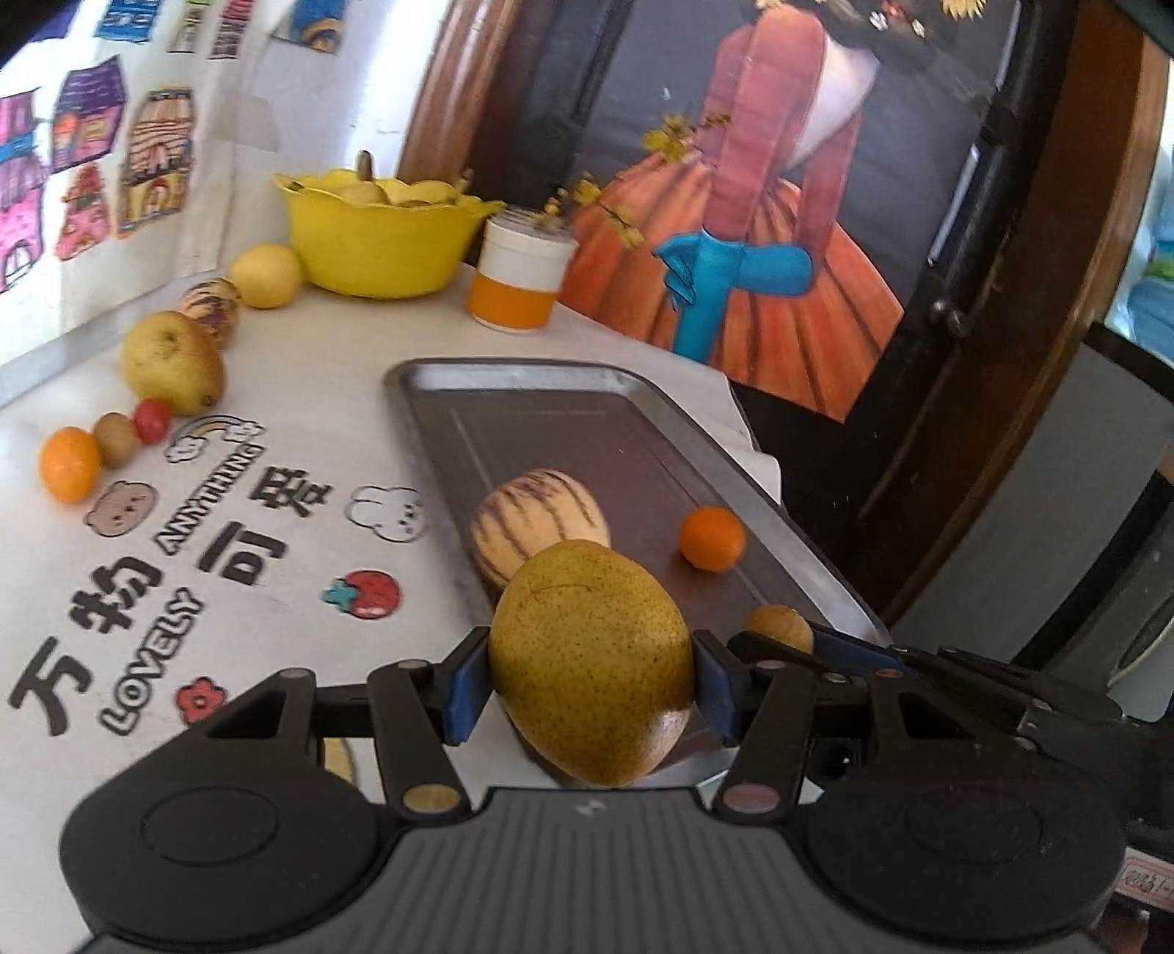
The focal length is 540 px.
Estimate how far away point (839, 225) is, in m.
0.699
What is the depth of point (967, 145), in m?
0.584
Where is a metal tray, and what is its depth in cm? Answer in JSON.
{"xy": [475, 425], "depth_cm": 31.6}
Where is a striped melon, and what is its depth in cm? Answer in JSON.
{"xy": [544, 508], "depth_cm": 19.5}
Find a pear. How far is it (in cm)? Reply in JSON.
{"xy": [173, 362], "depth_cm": 20.5}
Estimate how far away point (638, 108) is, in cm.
61.4
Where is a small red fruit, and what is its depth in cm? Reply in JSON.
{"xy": [152, 415], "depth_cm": 20.1}
